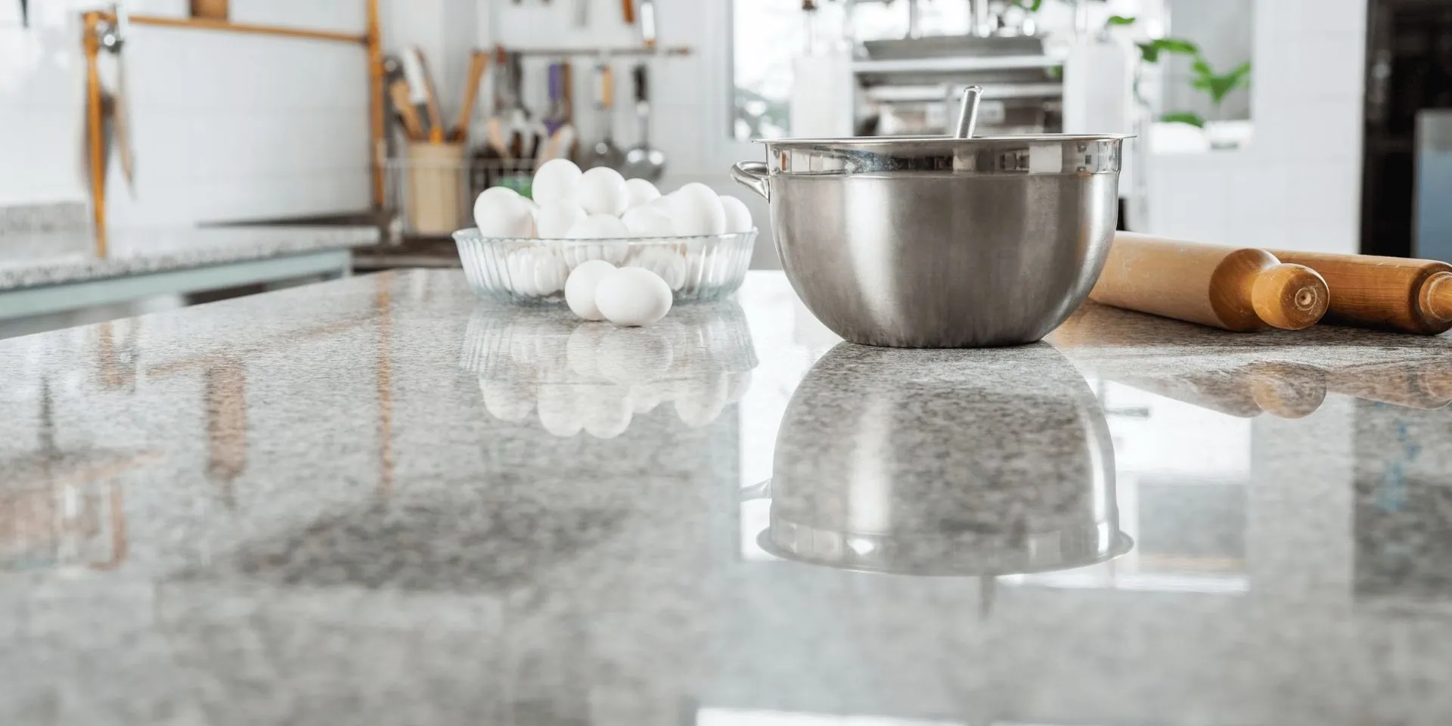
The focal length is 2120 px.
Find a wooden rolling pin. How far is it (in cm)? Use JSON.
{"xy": [1208, 285], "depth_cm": 149.0}
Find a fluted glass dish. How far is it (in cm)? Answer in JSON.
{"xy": [561, 257], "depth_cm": 164.6}
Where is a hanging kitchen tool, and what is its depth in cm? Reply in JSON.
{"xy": [643, 150], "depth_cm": 434.1}
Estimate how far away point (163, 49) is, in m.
3.433
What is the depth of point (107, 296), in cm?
252.3
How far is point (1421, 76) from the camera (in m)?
4.069
